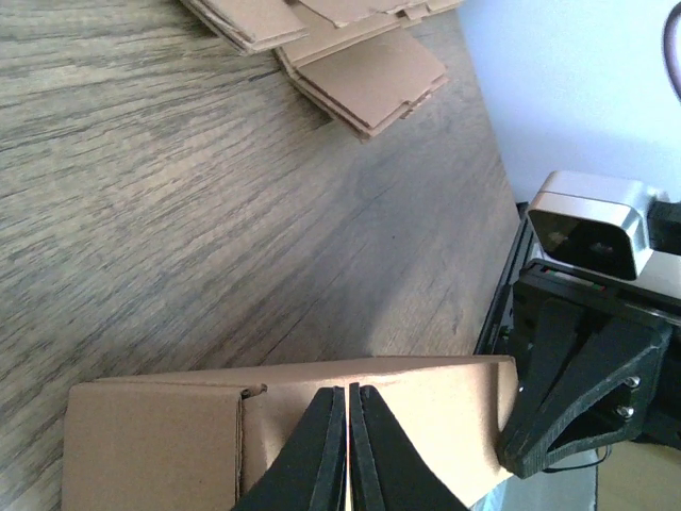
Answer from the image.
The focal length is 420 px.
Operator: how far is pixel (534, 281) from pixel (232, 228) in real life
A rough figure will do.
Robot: around 16 cm
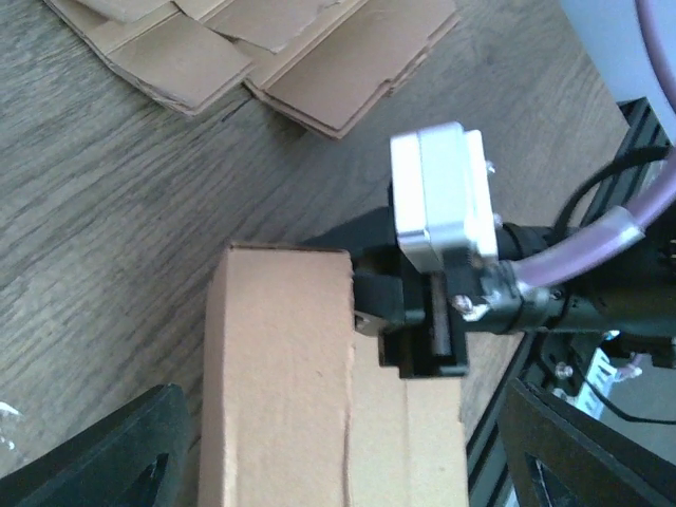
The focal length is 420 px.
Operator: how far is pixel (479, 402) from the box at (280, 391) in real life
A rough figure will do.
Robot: around 24 cm
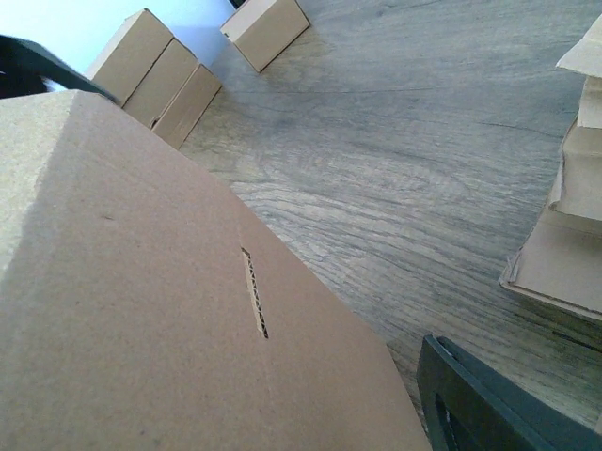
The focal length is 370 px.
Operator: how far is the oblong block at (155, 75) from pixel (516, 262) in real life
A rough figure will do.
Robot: around 57 cm
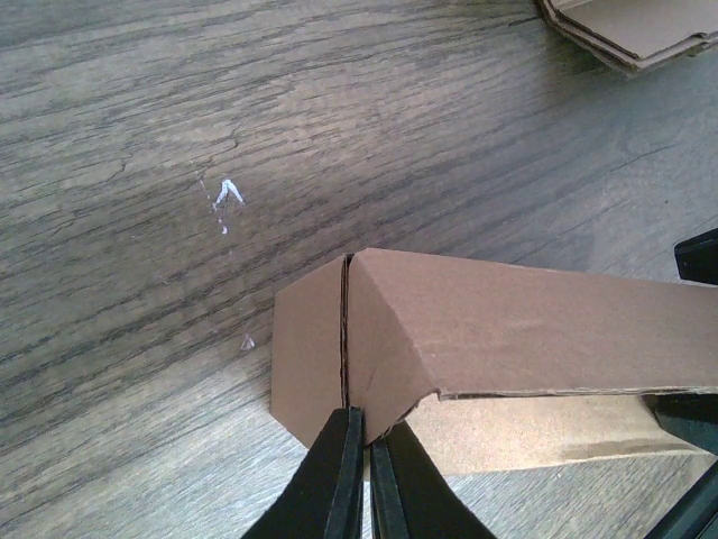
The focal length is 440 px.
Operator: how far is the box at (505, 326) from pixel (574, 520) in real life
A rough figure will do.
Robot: around 20 cm
